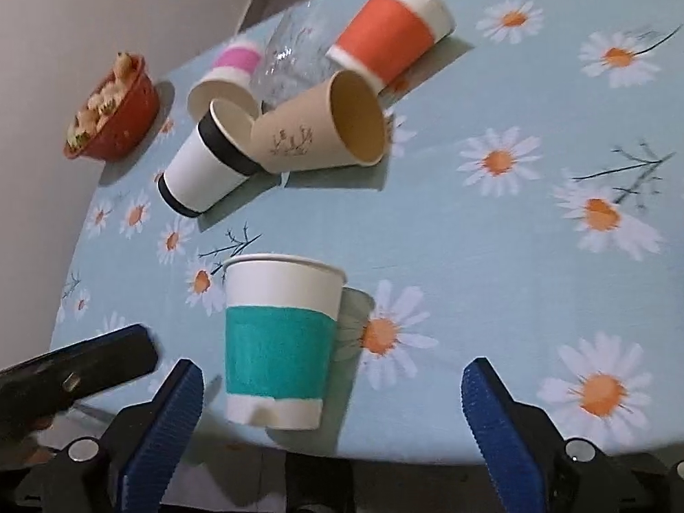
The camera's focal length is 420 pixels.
Operator: If motion from the brown cup located at (x=328, y=126)'s position to the black-and-white cup located at (x=214, y=161)'s position continued one more equal step, would it end up to the left or right of the black-and-white cup located at (x=214, y=161)?
[a] left
[b] right
Robot: a
Operator: If rows were numbered upward starting from the bottom edge, which of the teal-banded cup located at (x=282, y=300) or the black-and-white cup located at (x=214, y=161) would be in a lower-numbered row?
[a] the teal-banded cup
[b] the black-and-white cup
Robot: a
Operator: When painting this scene from back to front, would the black-and-white cup located at (x=214, y=161) be painted before the teal-banded cup located at (x=282, y=300)?
[a] no
[b] yes
Robot: b
Operator: Suppose a pointer is wrongly resting on the black-and-white cup located at (x=214, y=161) instead of the brown cup located at (x=328, y=126). To fix it, should it slide right or left in the picture?
[a] left
[b] right
Robot: b
Operator: If you slide a sheet of paper up over the printed photo from its bottom edge, which of the teal-banded cup located at (x=282, y=300) or the brown cup located at (x=328, y=126) gets hidden first?
[a] the teal-banded cup
[b] the brown cup
Robot: a
